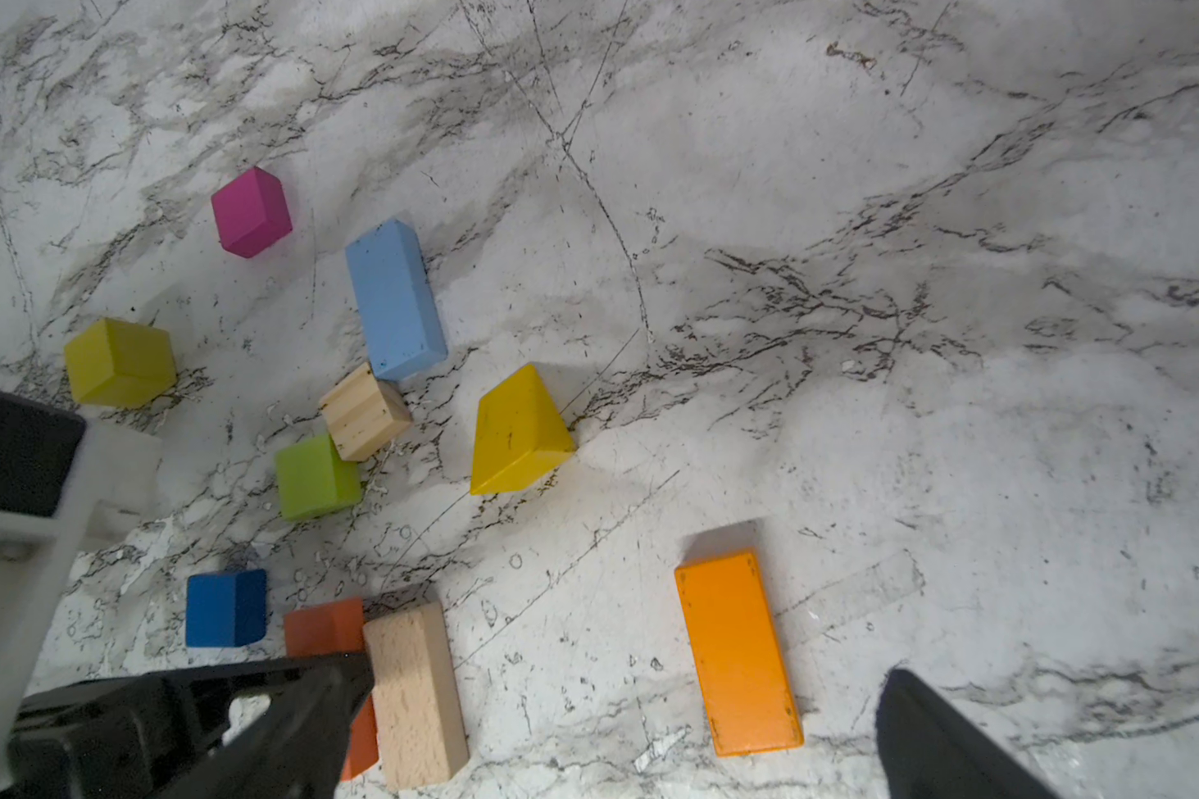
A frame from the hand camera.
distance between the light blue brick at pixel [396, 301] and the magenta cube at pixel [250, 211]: 98 mm
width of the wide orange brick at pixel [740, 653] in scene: 28 mm
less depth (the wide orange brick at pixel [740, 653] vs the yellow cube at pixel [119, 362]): the wide orange brick
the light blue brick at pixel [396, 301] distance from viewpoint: 236 mm
